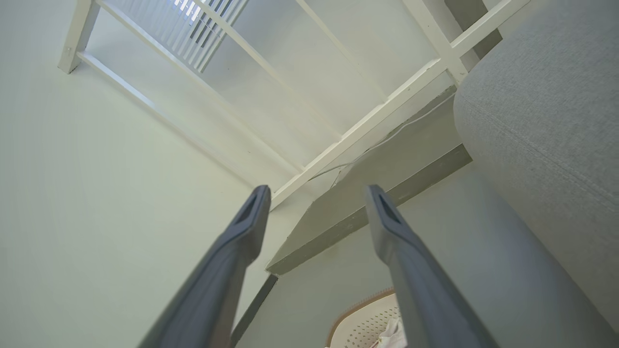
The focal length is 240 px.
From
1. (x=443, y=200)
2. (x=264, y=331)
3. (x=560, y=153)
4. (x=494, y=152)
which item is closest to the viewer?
(x=560, y=153)

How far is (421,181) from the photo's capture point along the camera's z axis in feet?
2.332

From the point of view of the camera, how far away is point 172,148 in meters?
0.876

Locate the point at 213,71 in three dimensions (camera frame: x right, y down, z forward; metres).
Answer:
(-0.387, -0.411, 0.946)

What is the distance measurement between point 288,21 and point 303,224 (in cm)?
79.0

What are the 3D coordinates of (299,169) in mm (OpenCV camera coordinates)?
(-38, -12, 894)

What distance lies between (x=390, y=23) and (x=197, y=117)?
30.77 inches

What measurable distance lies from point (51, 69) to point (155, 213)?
0.591 meters

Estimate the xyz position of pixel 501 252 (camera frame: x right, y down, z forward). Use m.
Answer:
(0.387, 0.160, 0.465)

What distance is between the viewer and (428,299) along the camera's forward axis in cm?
5.9

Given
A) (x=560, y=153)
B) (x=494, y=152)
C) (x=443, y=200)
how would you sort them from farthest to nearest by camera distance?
(x=443, y=200), (x=494, y=152), (x=560, y=153)

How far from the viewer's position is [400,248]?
0.075m

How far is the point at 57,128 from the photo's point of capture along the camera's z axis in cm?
74.0

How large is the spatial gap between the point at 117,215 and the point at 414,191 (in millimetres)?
991

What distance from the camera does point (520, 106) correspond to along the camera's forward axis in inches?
10.15

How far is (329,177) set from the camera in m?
1.128

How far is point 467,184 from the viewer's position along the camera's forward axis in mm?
626

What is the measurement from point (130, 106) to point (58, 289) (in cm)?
64.1

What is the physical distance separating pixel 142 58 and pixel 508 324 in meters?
1.250

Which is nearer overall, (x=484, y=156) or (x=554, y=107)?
(x=554, y=107)

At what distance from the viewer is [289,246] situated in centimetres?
99.1

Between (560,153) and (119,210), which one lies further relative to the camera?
(119,210)
